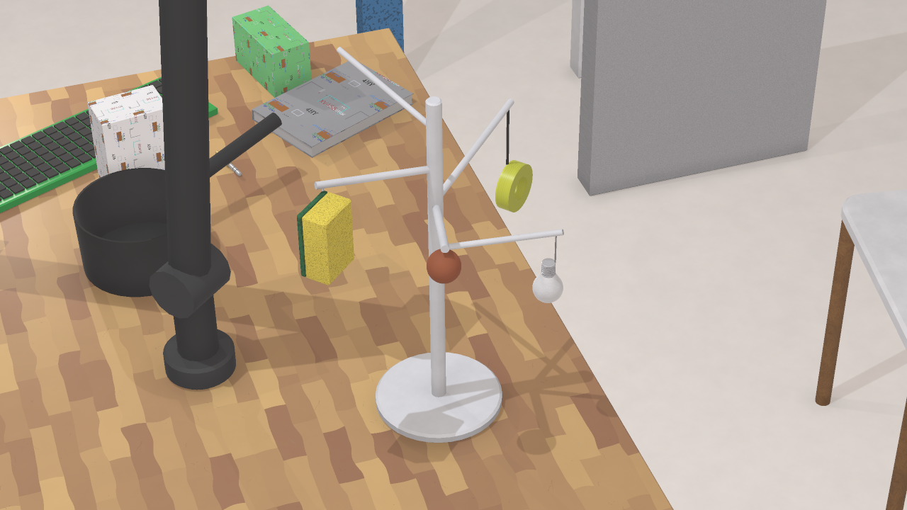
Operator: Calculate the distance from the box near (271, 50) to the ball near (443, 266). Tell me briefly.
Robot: approx 88 cm
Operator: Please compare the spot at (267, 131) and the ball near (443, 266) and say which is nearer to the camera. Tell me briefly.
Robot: The ball near (443, 266).
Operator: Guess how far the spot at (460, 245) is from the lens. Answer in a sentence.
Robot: It's roughly 224 cm from the lens.
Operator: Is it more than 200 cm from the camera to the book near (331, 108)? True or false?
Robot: True
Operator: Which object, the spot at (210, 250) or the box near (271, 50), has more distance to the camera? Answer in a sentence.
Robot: That's the box near (271, 50).
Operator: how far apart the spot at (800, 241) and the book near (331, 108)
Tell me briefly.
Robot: Approximately 138 cm.
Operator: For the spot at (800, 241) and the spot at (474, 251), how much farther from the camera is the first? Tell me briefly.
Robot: Approximately 128 cm.
